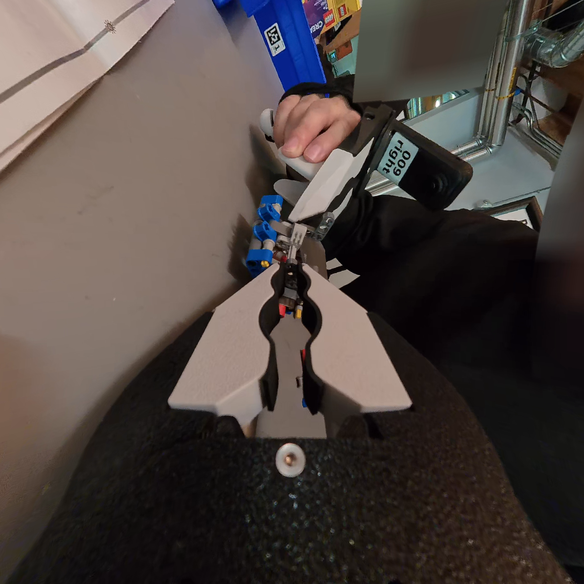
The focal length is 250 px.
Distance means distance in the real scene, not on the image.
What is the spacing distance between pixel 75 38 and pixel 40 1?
0.033 ft

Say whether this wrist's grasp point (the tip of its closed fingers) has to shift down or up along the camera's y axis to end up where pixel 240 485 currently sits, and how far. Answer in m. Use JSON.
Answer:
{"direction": "down", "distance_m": 0.051}

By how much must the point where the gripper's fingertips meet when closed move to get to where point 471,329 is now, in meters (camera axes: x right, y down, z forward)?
(0.209, 0.058, 0.132)

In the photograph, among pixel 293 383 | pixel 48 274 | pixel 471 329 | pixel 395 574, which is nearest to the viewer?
pixel 395 574

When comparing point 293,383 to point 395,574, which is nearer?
point 395,574

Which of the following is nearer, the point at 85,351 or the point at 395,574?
the point at 395,574

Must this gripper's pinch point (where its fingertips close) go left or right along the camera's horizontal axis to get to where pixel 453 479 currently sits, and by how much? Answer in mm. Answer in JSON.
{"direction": "right", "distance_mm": 33}

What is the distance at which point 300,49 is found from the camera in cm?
50.8

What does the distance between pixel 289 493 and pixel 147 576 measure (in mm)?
24

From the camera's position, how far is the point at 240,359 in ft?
0.25

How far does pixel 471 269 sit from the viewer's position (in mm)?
325

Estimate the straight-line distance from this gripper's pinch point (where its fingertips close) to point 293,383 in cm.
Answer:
9.9

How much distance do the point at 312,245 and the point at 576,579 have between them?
40.6 centimetres

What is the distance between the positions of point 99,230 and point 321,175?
132 millimetres

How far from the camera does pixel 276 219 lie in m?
0.16

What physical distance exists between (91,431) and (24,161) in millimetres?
83

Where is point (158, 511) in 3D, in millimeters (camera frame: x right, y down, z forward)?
(-24, 39, 43)

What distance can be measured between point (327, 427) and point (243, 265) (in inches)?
4.83

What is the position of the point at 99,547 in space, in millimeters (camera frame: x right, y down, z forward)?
(-31, 41, 40)

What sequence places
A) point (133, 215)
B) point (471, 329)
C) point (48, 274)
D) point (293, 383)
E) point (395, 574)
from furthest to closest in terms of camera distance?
1. point (471, 329)
2. point (293, 383)
3. point (133, 215)
4. point (48, 274)
5. point (395, 574)

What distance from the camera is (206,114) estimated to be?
0.18m

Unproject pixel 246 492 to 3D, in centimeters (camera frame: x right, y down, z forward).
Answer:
(-0.8, 3.7, 4.5)

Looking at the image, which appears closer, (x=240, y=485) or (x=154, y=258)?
(x=240, y=485)

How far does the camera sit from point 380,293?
360 mm

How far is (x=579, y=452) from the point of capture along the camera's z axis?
8.41 inches

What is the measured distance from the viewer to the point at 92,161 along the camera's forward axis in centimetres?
9.2

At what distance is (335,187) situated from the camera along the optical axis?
0.17m
